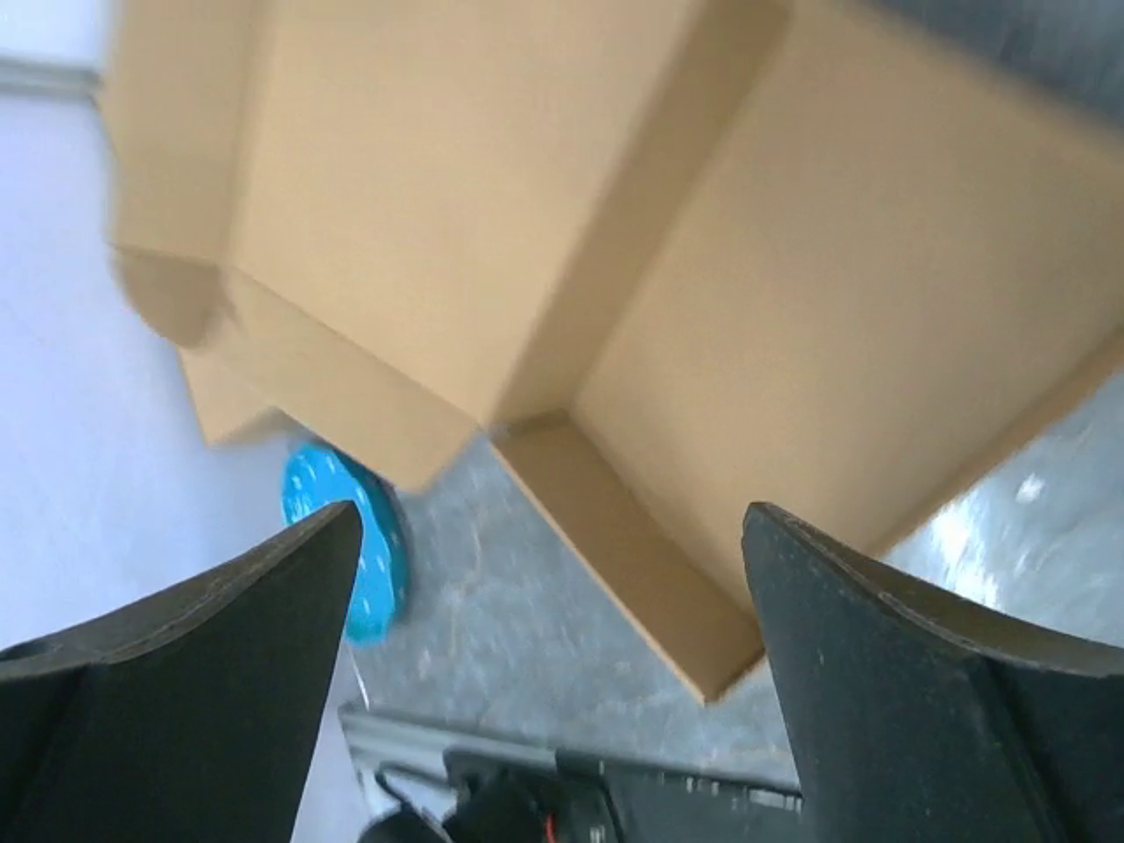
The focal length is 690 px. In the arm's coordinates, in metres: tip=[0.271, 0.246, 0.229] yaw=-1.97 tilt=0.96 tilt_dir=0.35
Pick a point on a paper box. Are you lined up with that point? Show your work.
Paper box: at (724, 255)
Where the gripper would land if it went straight down: (890, 390)
Offset right in the picture ≈ -0.083 m
Offset up in the picture ≈ 0.058 m
Picture right, in the arm's axes = (cos(yaw), sin(yaw)) = (cos(-1.97), sin(-1.97)) = (-0.389, -0.921)
Picture up, in the arm's axes = (-sin(yaw), cos(yaw)) = (0.921, -0.389)
Move = offset right · picture right + offset up · picture up = -0.083 · (-0.389, -0.921) + 0.058 · (0.921, -0.389) = (0.086, 0.054) m
Target = tip + move = (0.271, 0.246) + (0.086, 0.054) = (0.357, 0.300) m
Length of the move = √(0.086² + 0.054²) = 0.102 m
Lined up (within 0.02 m)? 0.102 ≥ 0.02, so no
